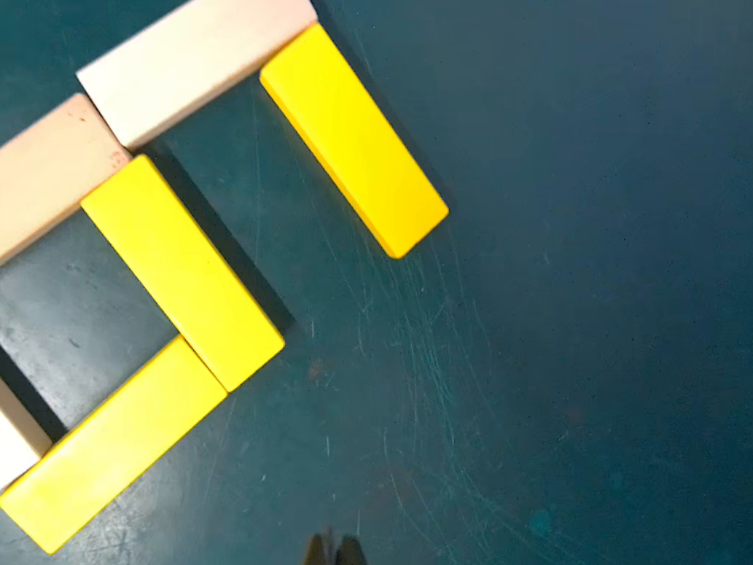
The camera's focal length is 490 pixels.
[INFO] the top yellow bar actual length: 4 in
